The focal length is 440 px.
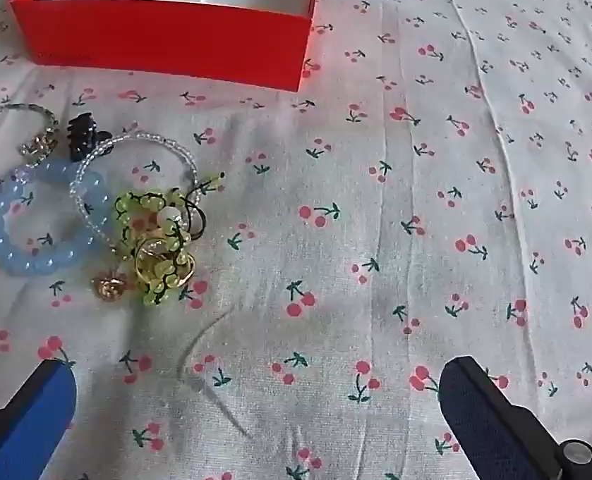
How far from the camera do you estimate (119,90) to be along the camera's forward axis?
22.8cm

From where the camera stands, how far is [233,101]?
23.3 centimetres

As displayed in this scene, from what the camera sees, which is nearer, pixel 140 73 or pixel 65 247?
pixel 65 247

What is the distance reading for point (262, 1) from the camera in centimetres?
22.9

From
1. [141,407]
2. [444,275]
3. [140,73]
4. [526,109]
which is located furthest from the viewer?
[526,109]

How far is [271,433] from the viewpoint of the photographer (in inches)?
5.94

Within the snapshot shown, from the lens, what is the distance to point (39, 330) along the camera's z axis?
16.2 centimetres

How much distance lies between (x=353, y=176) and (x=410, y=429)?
0.12 meters

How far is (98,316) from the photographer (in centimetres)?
17.1

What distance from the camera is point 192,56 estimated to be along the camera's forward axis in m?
0.23

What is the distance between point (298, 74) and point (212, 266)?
120mm

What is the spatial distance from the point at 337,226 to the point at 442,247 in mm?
54

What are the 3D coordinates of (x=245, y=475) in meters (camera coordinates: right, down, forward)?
(-0.017, 0.087, 0.143)

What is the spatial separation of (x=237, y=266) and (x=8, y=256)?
111 mm

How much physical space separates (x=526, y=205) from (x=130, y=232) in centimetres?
21.2

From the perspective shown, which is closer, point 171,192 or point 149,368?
point 149,368

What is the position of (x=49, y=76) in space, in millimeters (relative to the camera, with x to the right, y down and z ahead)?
(-152, -103, 226)

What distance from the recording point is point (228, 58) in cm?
22.6

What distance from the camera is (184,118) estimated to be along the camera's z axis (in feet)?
0.72

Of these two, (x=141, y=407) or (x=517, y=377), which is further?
(x=517, y=377)

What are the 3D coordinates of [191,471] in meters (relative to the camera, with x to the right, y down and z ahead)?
(-0.036, 0.084, 0.138)

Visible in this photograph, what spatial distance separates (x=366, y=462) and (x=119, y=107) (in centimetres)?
21.5

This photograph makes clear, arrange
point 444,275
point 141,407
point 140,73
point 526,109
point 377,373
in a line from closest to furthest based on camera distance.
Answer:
point 141,407, point 377,373, point 444,275, point 140,73, point 526,109
